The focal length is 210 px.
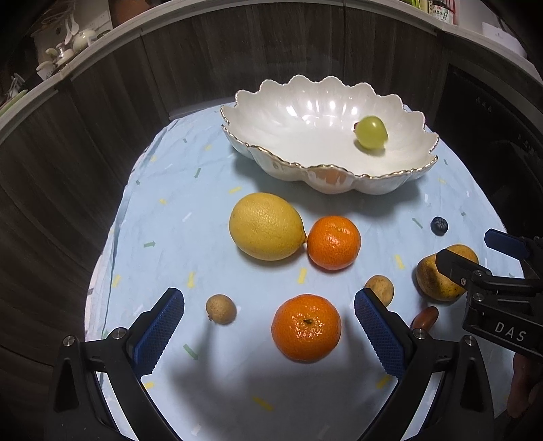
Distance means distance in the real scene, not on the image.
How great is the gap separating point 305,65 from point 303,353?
68.0 centimetres

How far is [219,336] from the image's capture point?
0.480 feet

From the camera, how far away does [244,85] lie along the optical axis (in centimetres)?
52.5

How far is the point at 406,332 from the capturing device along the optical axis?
0.206 feet

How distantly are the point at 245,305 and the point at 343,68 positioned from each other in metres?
0.69

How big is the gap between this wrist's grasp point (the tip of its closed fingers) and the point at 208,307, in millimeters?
53

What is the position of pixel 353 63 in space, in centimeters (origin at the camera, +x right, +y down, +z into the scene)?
(26.0, -51.8, 44.9)

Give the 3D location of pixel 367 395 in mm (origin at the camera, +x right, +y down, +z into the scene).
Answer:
(74, 123, 107)

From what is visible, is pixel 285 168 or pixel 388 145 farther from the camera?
pixel 388 145

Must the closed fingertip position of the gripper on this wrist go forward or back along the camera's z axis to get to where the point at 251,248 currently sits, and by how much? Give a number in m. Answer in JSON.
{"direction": "forward", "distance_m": 0.025}

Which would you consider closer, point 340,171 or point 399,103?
point 340,171

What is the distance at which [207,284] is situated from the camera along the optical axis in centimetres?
17.2

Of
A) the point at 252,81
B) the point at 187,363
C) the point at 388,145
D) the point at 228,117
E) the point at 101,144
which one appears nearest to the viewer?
the point at 187,363

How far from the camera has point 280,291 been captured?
0.17 meters

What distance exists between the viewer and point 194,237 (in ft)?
0.66

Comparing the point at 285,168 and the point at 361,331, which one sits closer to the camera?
the point at 361,331

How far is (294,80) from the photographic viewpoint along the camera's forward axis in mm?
298

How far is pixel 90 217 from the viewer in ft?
1.97

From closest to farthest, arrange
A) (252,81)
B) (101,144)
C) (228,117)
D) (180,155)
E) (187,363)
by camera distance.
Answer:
(187,363), (228,117), (180,155), (252,81), (101,144)

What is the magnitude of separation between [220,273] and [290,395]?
0.12m

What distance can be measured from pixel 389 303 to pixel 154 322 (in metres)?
0.16

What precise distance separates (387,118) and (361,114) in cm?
4.7

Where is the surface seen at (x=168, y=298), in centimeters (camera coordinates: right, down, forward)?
(-5.0, 3.3, 9.2)

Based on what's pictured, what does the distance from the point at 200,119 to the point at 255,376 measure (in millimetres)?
425

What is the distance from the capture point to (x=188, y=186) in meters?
0.24

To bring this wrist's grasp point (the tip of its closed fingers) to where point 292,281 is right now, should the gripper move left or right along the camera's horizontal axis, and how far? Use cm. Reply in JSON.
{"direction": "right", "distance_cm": 2.0}

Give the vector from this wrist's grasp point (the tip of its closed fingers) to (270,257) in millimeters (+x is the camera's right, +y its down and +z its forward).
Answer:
(1, -14, 31)
